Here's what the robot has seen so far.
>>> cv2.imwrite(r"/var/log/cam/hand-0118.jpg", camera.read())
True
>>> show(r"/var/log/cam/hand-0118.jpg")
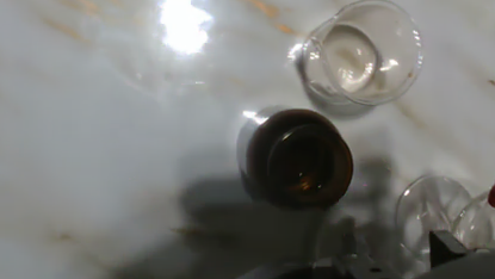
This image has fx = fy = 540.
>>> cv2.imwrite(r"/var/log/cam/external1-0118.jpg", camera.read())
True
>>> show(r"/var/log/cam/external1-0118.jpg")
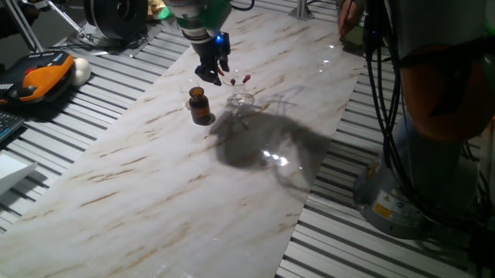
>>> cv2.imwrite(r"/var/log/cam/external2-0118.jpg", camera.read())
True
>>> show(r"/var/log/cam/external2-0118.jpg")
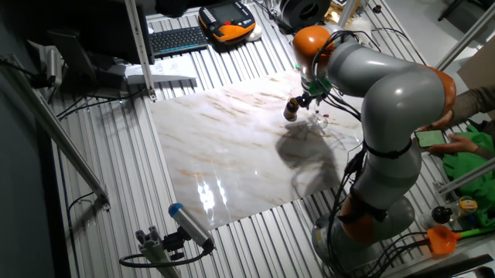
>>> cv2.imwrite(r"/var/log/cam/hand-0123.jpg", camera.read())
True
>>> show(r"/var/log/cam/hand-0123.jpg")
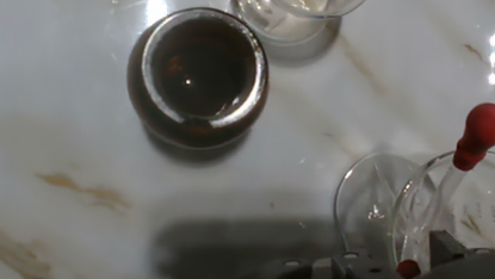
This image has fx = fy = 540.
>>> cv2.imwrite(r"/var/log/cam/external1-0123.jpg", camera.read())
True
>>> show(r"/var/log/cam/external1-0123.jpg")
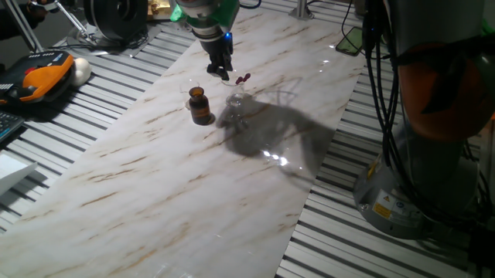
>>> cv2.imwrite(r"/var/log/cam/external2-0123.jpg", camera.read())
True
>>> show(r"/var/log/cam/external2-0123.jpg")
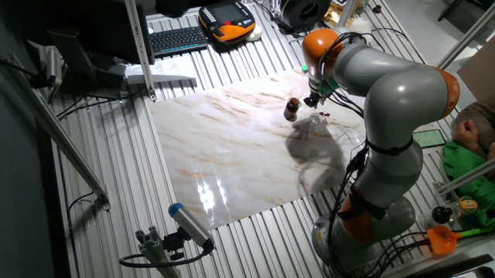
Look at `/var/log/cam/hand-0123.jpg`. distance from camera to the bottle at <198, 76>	7.6 inches
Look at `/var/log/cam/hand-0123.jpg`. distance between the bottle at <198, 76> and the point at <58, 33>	4.5 inches
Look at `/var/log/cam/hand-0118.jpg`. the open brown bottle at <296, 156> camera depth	10.6 inches
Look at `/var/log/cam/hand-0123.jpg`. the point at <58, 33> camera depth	10.8 inches
